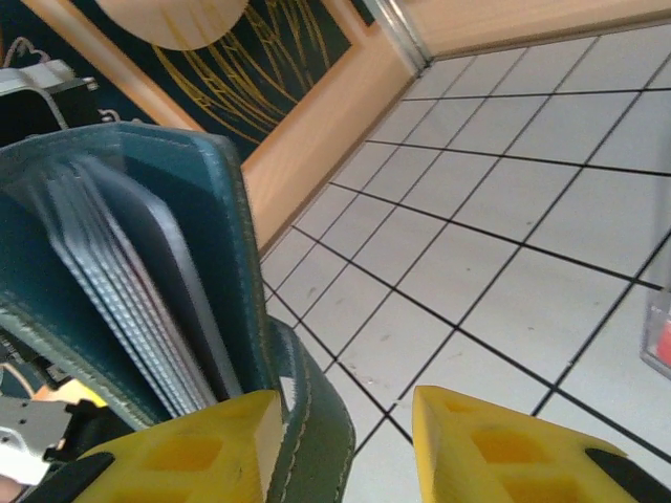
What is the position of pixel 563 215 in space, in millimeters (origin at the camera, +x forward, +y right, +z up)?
(376, 209, 37)

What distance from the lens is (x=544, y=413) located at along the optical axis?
0.942 ft

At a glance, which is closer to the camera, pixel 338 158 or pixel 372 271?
pixel 372 271

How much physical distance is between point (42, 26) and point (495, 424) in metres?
0.741

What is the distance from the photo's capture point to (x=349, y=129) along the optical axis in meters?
0.810

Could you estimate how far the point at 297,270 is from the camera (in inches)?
24.24

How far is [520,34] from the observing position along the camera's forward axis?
618 millimetres

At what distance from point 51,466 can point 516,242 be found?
48.1 centimetres

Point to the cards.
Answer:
[126, 304]

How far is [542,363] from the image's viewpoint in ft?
1.013

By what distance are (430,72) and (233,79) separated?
34.6 cm

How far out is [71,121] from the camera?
16.1 centimetres

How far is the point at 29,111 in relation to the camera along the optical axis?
0.488 ft

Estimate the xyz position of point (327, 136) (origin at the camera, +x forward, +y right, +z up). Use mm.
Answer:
(794, -15, 229)

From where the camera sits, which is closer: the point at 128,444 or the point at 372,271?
the point at 128,444

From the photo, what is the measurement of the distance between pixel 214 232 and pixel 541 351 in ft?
1.012

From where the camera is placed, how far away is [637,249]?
1.030 feet
